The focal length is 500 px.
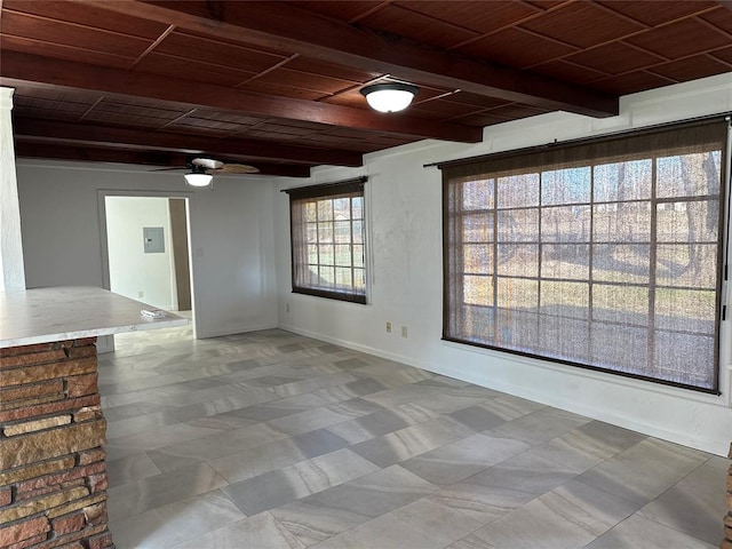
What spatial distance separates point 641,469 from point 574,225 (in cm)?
165

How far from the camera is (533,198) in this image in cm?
389

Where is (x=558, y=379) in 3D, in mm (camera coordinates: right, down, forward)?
(1470, 798, 3826)

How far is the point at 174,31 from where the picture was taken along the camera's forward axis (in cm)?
216

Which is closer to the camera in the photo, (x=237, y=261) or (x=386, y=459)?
(x=386, y=459)

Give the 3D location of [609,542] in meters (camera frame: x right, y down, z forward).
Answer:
(1.07, 1.18, 2.21)

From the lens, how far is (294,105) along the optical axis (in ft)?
10.8

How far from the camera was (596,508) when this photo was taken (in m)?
2.49

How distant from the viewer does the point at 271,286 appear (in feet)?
24.4

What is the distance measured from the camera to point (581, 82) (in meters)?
3.00

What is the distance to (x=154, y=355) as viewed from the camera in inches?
235

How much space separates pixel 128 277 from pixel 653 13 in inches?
343

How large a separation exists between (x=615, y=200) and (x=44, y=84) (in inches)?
135

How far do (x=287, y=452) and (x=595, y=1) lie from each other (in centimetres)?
288

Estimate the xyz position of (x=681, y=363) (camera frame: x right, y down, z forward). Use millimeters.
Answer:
(1984, 558, 3158)

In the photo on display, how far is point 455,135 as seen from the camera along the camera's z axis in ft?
13.4

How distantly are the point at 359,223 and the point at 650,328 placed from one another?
10.7 feet

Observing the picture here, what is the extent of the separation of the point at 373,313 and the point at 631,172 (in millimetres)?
3078

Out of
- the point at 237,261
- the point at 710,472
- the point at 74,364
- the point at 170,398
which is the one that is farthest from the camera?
the point at 237,261

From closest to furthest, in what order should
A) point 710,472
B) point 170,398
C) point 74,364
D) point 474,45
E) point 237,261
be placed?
point 74,364
point 474,45
point 710,472
point 170,398
point 237,261

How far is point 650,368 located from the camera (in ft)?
10.8

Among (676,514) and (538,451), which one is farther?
(538,451)
